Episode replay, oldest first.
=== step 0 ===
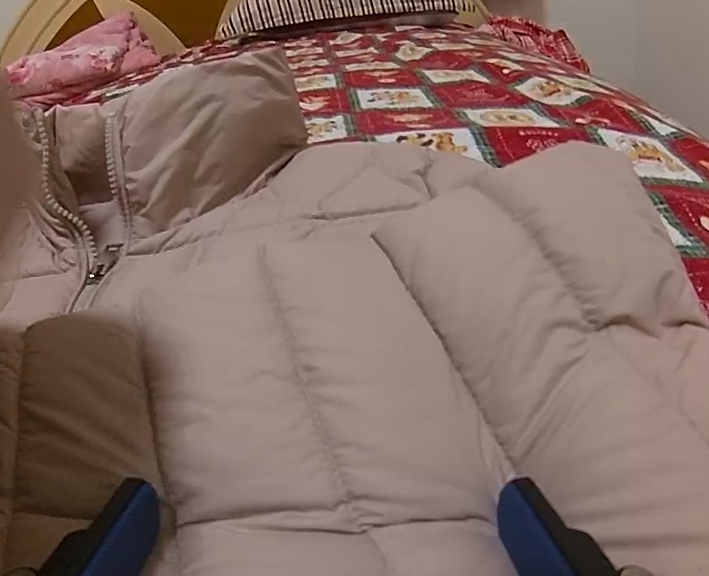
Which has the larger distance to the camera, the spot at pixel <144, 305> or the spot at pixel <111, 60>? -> The spot at pixel <111, 60>.
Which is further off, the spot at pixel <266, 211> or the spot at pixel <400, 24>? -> The spot at pixel <400, 24>.
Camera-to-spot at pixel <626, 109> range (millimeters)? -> 414 millimeters.
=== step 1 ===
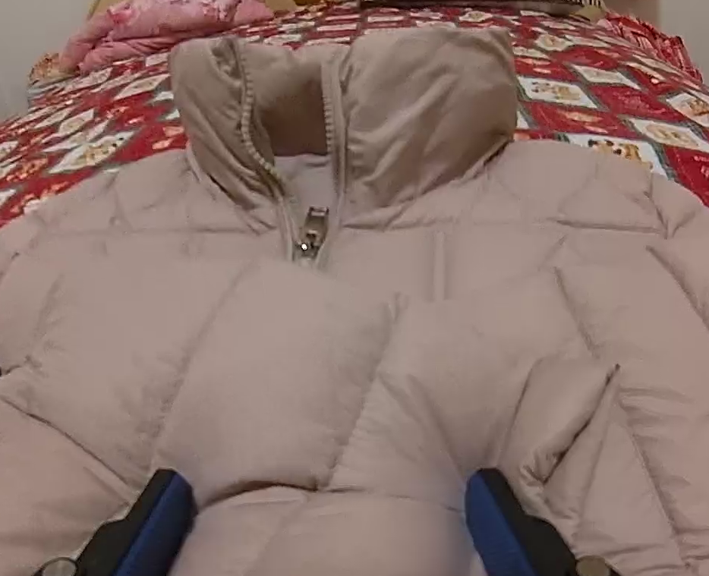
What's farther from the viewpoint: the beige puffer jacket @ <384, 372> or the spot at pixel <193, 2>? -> The spot at pixel <193, 2>.
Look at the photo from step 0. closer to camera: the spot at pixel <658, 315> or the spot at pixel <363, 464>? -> The spot at pixel <363, 464>.
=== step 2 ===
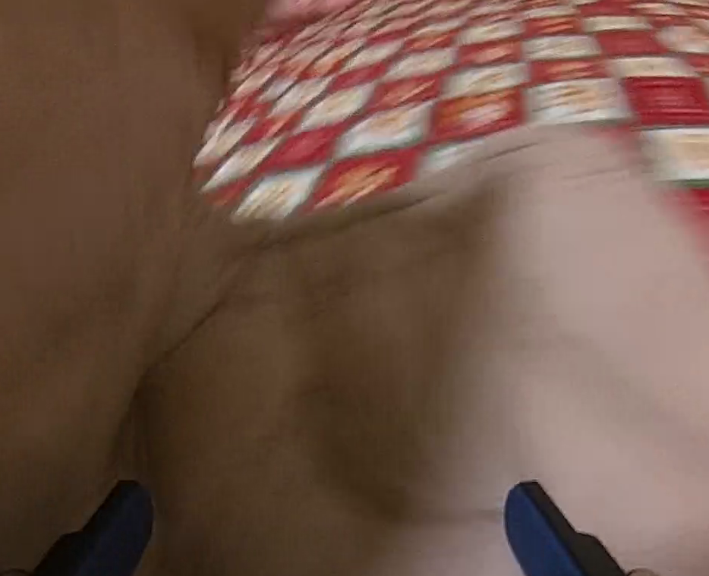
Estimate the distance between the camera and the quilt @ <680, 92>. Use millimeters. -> 331 millimeters.
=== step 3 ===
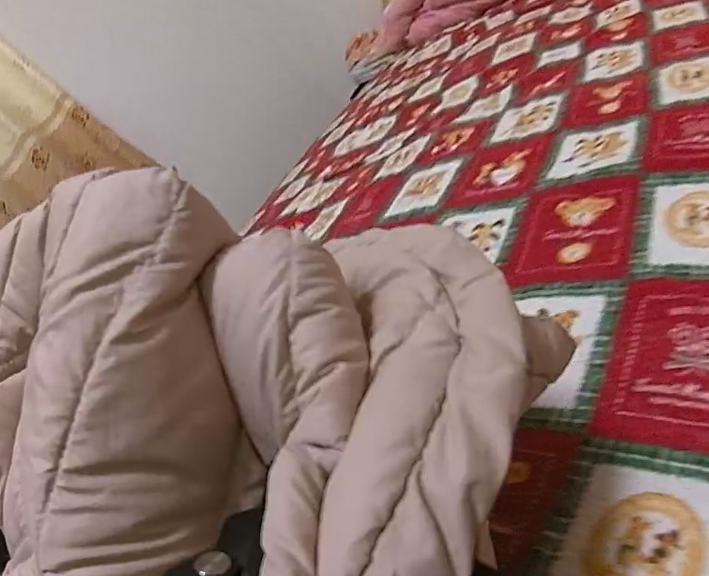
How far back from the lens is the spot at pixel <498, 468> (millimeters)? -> 72 millimeters.
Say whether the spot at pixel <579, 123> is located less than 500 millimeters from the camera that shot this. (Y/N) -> Y.
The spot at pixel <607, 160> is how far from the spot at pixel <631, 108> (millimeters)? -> 84 millimeters.
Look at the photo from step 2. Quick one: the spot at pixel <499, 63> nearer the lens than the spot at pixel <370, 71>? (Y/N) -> Y.
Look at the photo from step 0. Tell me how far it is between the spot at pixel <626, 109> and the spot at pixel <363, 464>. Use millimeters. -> 487 millimeters.
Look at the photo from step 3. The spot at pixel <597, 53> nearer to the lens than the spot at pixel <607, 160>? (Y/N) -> N.
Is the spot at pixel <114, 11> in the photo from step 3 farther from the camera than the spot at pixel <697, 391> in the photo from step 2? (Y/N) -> Y.
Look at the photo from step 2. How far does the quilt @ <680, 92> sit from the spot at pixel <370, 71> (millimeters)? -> 416 millimeters.
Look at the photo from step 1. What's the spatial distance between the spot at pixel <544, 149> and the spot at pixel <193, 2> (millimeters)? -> 1096 millimeters.
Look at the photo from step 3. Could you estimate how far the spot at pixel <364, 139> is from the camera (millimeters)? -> 794 millimeters.
